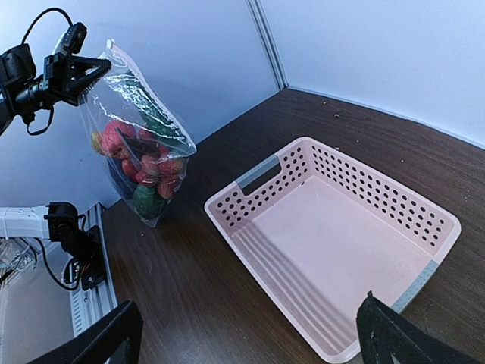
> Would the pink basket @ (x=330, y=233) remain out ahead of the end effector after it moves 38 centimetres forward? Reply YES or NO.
NO
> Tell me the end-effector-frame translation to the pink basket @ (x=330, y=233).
right by 12.5 centimetres, down by 13.3 centimetres, forward by 24.3 centimetres
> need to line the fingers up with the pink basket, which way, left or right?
right
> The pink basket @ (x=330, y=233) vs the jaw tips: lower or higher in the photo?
higher
